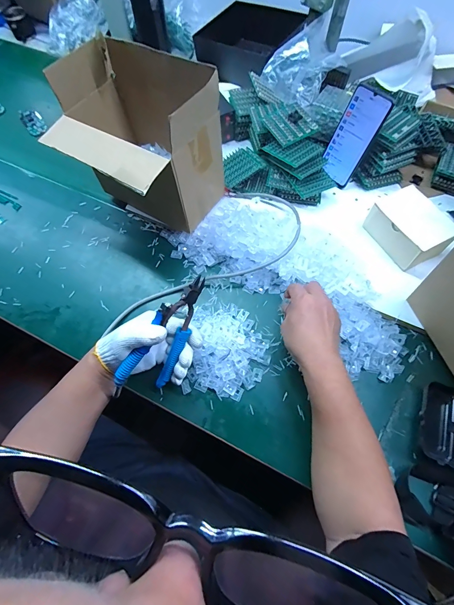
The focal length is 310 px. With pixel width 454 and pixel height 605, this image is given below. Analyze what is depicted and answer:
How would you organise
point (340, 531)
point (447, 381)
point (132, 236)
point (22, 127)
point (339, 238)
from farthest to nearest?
1. point (22, 127)
2. point (132, 236)
3. point (339, 238)
4. point (447, 381)
5. point (340, 531)

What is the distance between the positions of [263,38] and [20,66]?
0.76 m

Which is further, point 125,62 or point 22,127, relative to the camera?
point 22,127

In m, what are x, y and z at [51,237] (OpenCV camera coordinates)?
(-0.352, -0.131, 0.615)

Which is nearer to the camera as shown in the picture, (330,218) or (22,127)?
(330,218)

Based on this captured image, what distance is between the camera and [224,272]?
0.56m

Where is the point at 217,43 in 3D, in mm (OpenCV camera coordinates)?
(-25, -671, 797)

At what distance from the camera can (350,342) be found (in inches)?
19.53

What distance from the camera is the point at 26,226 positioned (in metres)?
0.63

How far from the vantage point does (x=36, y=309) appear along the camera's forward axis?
549 millimetres

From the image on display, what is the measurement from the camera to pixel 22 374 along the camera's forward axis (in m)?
0.93

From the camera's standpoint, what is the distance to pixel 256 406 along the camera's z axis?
0.48 m

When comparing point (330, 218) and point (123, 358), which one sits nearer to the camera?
point (123, 358)

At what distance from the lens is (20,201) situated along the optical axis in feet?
2.14

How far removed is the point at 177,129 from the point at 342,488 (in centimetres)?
50.2

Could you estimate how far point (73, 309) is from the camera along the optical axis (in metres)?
0.55

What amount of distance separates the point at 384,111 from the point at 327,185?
144 millimetres

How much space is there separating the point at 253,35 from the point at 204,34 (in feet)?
0.53

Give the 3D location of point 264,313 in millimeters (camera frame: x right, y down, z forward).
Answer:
(65, 20, 540)

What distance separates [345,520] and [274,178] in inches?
21.98

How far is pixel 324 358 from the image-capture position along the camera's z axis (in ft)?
1.35

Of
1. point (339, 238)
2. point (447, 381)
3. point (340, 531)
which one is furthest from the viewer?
point (339, 238)

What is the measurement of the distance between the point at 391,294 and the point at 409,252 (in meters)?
0.07
